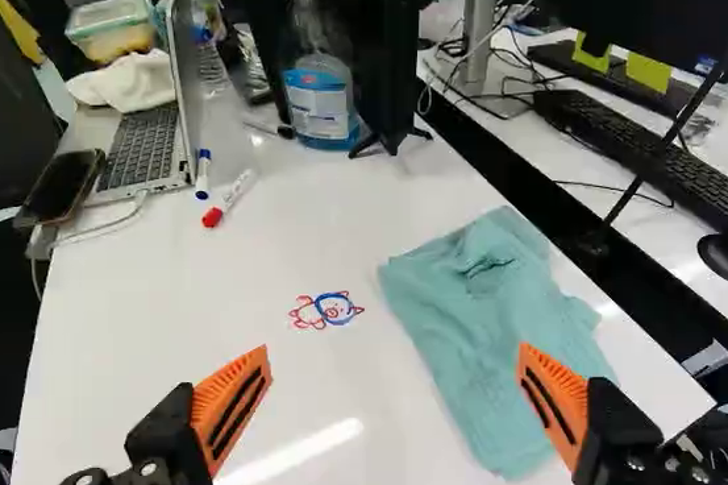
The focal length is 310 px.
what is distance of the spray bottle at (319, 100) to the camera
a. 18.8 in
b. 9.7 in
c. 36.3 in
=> a.
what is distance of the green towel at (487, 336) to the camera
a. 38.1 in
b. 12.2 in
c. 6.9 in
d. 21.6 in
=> b.
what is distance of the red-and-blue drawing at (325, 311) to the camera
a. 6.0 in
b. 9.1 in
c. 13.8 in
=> c.
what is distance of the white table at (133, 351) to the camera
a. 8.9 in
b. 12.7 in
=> b.
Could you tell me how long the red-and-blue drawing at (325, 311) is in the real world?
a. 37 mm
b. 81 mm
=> b.
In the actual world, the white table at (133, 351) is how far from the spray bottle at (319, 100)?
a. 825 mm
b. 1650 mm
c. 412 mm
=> c.
